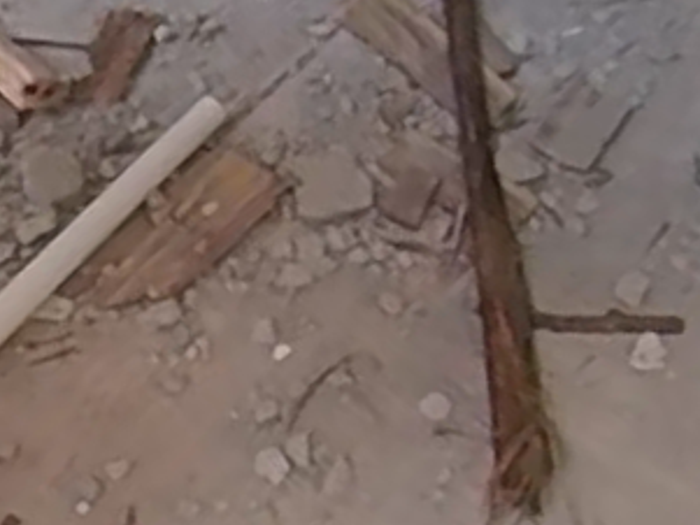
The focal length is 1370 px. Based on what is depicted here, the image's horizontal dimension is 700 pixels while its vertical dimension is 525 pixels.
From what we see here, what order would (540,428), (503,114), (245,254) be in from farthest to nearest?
(503,114), (245,254), (540,428)

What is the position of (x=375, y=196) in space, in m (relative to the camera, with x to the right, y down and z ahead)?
(0.015, -0.039, 0.802)

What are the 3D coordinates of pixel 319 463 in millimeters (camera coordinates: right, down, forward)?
(-15, 99, 683)

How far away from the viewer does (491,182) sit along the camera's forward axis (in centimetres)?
81.1

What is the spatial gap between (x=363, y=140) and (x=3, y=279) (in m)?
0.233

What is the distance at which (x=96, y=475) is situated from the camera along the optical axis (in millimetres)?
675

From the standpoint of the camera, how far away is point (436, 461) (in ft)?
2.266

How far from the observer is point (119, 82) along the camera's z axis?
859 millimetres

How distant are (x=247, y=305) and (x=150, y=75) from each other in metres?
0.201

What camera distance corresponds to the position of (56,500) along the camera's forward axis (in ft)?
2.179

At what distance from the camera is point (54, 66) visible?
866 mm

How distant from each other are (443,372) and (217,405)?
0.394 ft

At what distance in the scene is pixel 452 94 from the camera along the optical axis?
85.9 cm

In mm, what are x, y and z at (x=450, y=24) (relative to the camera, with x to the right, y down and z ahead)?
(66, -158, 911)

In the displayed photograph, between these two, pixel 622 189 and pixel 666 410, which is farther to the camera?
pixel 622 189

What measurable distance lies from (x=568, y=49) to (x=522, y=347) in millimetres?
267

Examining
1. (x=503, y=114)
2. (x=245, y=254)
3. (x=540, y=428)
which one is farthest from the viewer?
(x=503, y=114)

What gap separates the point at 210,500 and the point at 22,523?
9.1 cm

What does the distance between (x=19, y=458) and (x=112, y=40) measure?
0.316m

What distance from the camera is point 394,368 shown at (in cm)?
72.8

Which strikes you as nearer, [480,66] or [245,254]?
[245,254]

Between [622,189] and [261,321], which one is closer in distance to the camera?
[261,321]

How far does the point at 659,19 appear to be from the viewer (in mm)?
938
